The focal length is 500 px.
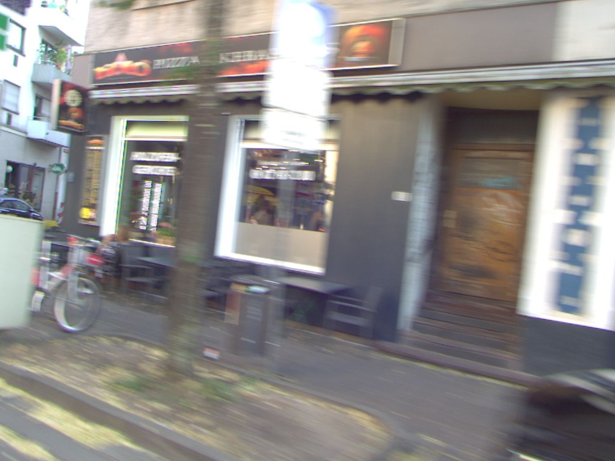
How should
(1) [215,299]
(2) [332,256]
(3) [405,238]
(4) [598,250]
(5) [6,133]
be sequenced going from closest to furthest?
1. (4) [598,250]
2. (3) [405,238]
3. (2) [332,256]
4. (1) [215,299]
5. (5) [6,133]

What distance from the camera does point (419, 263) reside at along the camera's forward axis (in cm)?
692

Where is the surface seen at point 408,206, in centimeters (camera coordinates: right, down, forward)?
(131, -29, 660)

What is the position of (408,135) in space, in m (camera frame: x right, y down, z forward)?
(1.31, -1.19, 6.65)

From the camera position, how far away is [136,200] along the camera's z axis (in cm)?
969

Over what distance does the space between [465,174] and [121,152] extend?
20.6 feet

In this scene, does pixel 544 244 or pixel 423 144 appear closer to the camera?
pixel 544 244

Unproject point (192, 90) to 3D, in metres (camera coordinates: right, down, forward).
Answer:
(-0.89, -1.04, 3.80)

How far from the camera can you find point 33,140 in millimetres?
25783

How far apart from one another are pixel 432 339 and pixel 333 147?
2.95 metres

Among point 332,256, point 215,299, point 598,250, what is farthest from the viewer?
point 215,299

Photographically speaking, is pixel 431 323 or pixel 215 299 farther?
pixel 215 299

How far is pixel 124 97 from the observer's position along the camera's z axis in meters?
8.82

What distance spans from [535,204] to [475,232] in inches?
34.6

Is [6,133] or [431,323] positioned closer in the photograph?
[431,323]

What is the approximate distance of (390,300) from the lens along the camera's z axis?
6.62 metres

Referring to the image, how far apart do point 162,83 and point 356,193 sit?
11.3 ft

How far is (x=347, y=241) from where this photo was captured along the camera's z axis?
6954mm

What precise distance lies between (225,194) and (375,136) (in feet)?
8.68

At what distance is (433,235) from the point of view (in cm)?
734

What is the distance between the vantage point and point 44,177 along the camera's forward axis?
27261 mm

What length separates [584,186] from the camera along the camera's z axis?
5.79 metres

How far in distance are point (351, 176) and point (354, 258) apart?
109 centimetres
